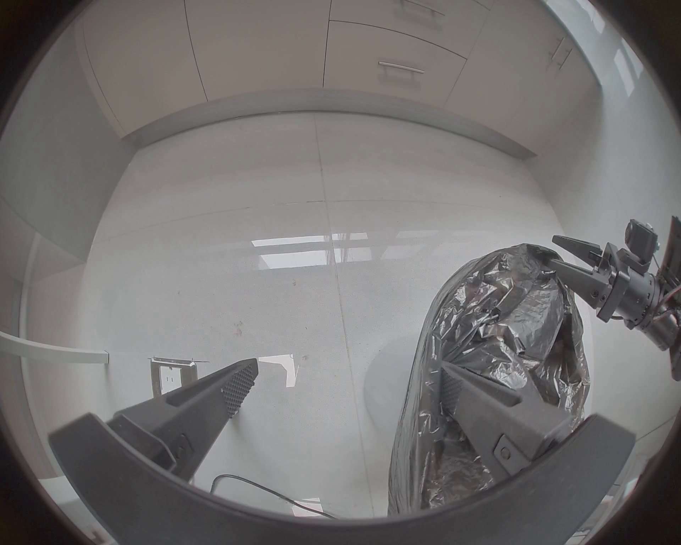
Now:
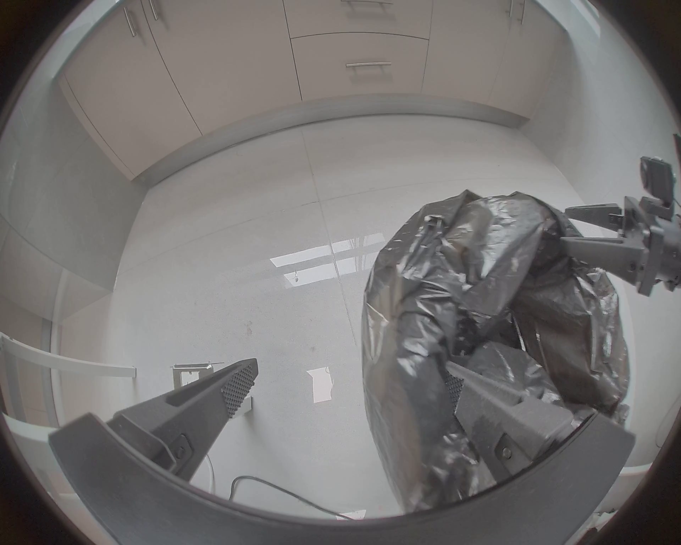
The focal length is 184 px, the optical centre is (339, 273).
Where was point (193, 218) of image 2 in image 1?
[183, 192]
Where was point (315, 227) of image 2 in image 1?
[319, 229]
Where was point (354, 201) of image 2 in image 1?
[361, 207]
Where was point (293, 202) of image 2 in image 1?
[297, 196]
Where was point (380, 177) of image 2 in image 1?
[390, 186]
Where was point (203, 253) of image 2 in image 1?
[192, 235]
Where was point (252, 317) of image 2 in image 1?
[242, 316]
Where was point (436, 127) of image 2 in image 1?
[448, 144]
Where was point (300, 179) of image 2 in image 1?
[308, 171]
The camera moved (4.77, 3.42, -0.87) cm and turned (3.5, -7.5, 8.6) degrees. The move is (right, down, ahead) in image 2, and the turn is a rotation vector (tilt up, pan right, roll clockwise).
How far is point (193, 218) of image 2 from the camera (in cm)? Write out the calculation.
Match in image 1: (183, 192)
Lens distortion: too large to triangulate
Estimated depth ≈ 44.5 cm
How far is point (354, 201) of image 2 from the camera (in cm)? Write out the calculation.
Match in image 1: (361, 207)
Lens distortion: small
Corrected for the turn = (361, 207) rotated by (-3.5, 7.5, -8.6) degrees = (376, 214)
Parallax in x = 376 - 354 = 22 px
Pixels from centre = 376 - 339 = 37 px
Depth = (focal length * move right - pixels from centre * move ahead) / parallax = (184 * 4.77 - 37 * (-0.87)) / 22 = (877.68 - (-32.19)) / 22 = 909.87 / 22 = 41.4 cm
